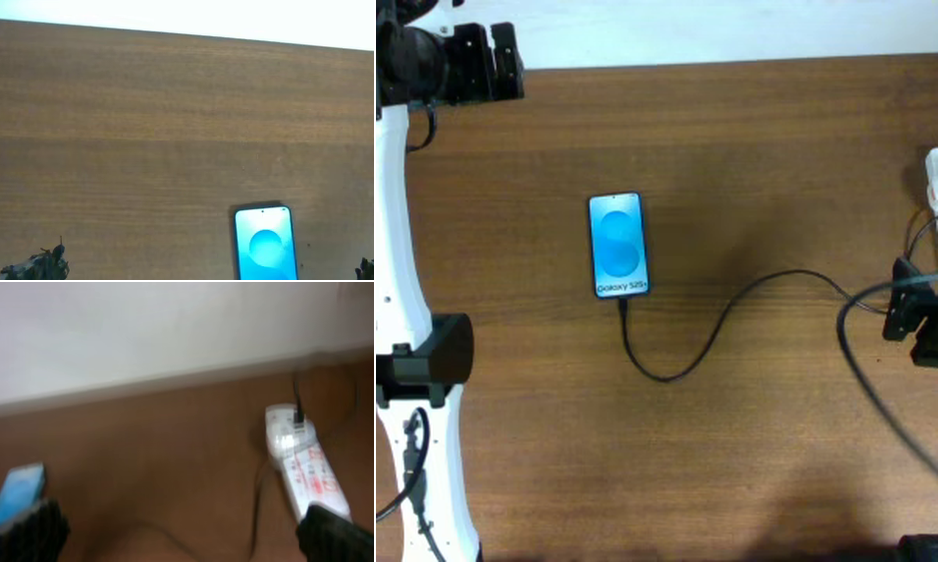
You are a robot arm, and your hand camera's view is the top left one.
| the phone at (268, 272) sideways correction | Right: 6.3 centimetres. |
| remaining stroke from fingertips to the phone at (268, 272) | 22.4 centimetres. |
